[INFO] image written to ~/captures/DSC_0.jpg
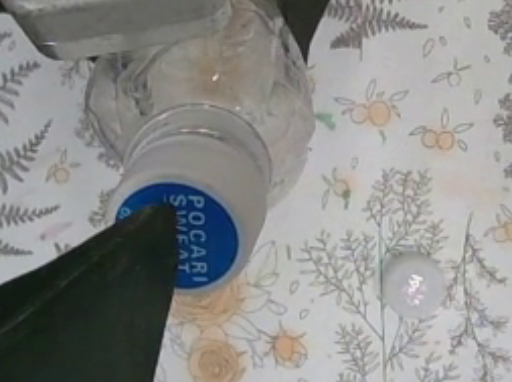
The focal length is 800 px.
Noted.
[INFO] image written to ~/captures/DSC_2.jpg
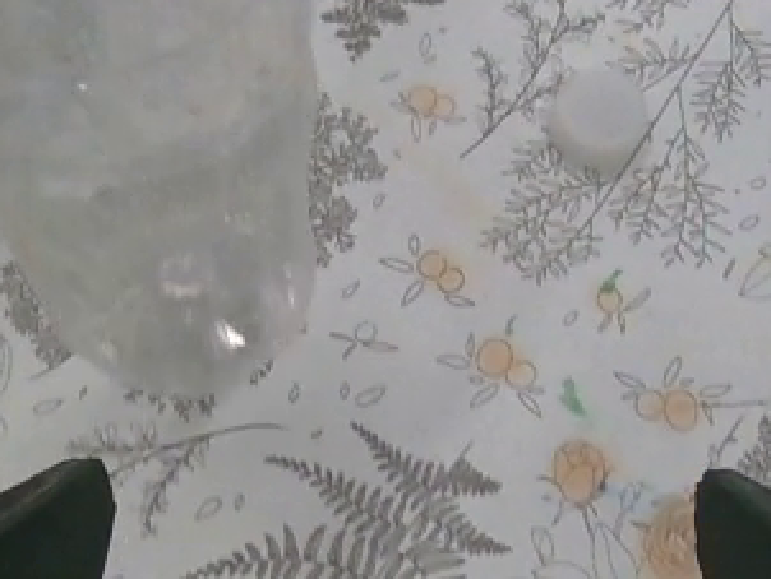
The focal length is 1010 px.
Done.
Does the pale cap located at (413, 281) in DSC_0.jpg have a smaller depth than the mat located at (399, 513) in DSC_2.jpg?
Nope
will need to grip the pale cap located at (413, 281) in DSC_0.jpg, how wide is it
3.2 centimeters
